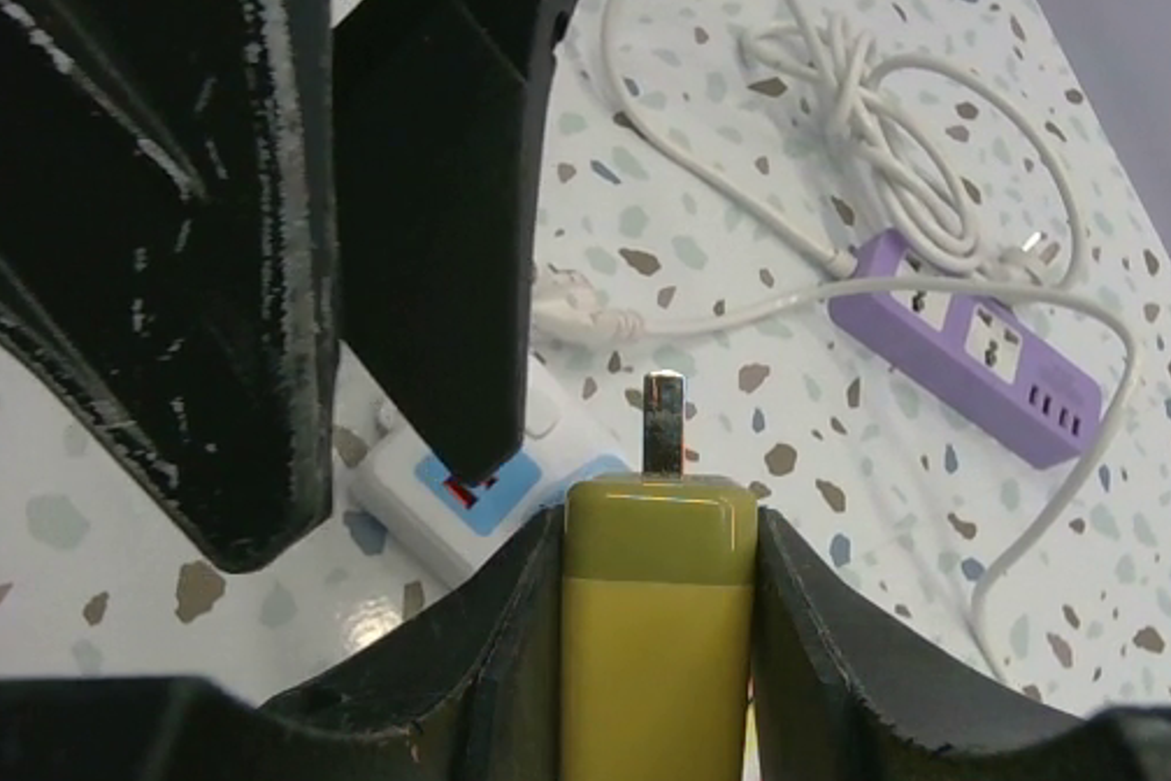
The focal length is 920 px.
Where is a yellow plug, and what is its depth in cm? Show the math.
Position in the image: (661, 545)
Opposite edges: (562, 587), (750, 597)
Size in pixels = √((750 - 562)² + (597 - 587)²) = 188 px
Actual size ≈ 2.5 cm
Distance from the camera = focal length · actual size / size in pixels = 920 · 2.5 / 188 = 12.2 cm
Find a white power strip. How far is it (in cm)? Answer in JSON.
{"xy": [449, 521], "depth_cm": 30.9}
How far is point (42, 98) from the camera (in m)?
0.085
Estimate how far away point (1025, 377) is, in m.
0.468
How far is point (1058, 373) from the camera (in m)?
0.481
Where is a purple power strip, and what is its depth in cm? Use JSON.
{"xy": [956, 342], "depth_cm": 45.3}
